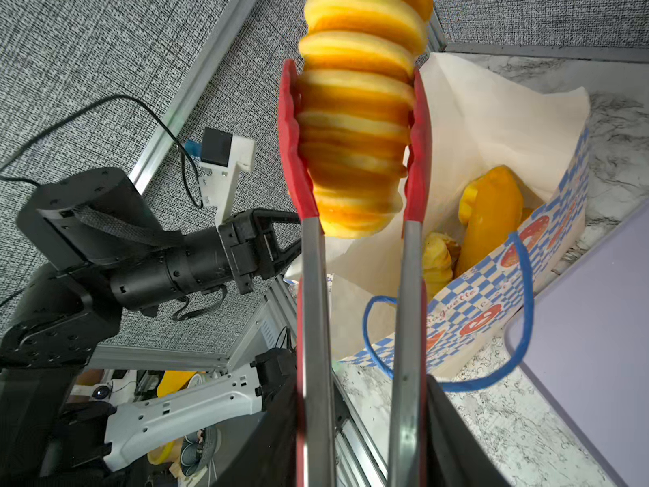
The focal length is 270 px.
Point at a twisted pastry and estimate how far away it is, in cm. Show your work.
Position in the image: (362, 44)
Edges: (301, 106), (409, 122)
Span in pixels = √((409 − 301)² + (122 − 106)²) = 109 px
True span ≈ 4.6 cm
Depth = focal length × true span / span in pixels = 270 × 4.6 / 109 = 11.4 cm
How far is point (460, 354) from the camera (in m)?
0.357
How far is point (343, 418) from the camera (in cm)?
50.8
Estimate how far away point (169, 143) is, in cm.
50.4
